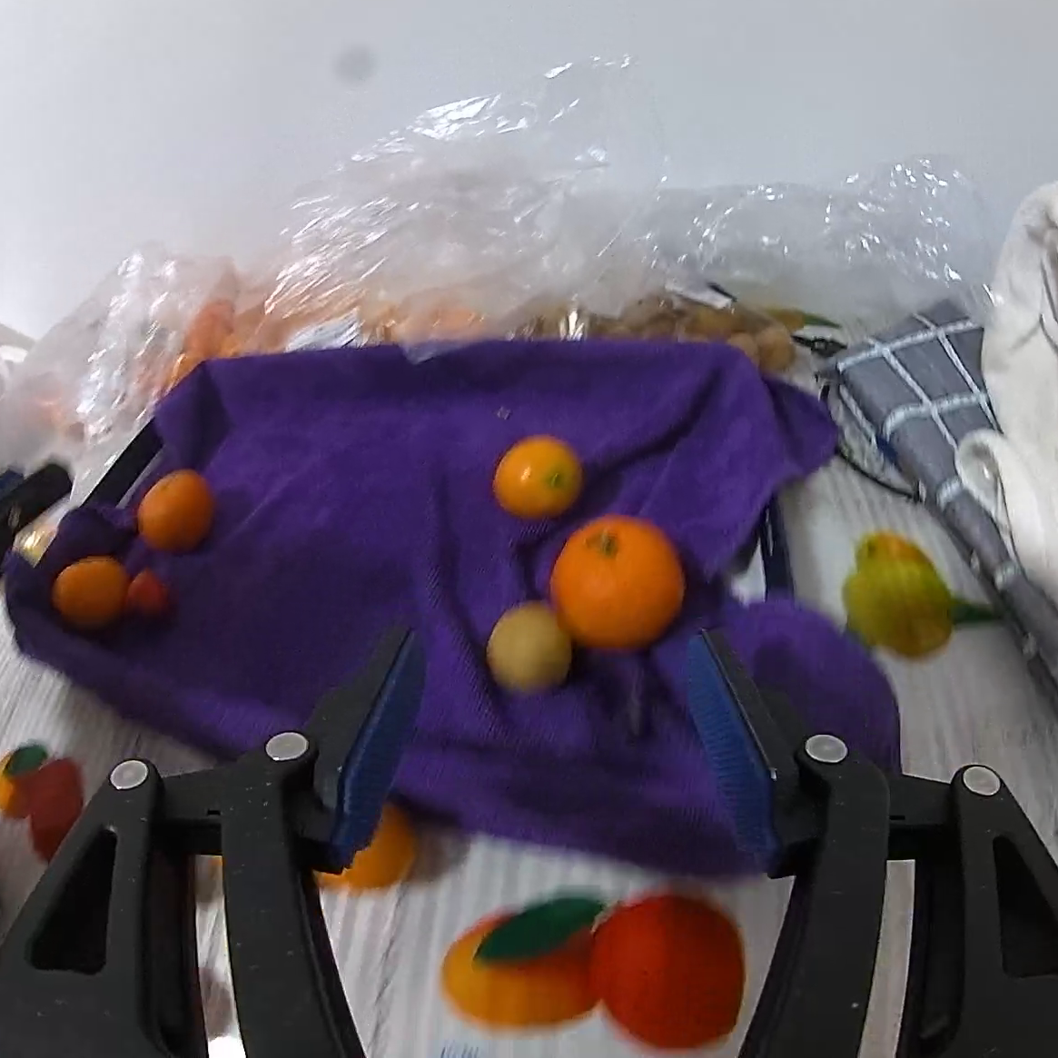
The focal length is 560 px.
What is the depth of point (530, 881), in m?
0.133
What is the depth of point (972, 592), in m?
0.183
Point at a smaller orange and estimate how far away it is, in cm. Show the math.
Pixel: (538, 477)
Opposite edges: (493, 478), (583, 478)
Apparent size = 583 - 493 = 90 px
Real size ≈ 3.5 cm
Distance from the camera = focal length * real size / apparent size = 560 * 3.5 / 90 = 21.8 cm
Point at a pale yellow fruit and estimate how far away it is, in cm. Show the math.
Pixel: (528, 646)
Opposite edges: (513, 608), (543, 691)
Apparent size = sqrt((543 - 513)^2 + (691 - 608)^2) = 88 px
Real size ≈ 2.8 cm
Distance from the camera = focal length * real size / apparent size = 560 * 2.8 / 88 = 17.8 cm
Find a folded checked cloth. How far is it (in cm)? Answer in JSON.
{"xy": [980, 521], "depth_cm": 17.2}
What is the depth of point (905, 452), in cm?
20.7
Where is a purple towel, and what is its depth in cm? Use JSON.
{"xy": [380, 442], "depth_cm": 27.3}
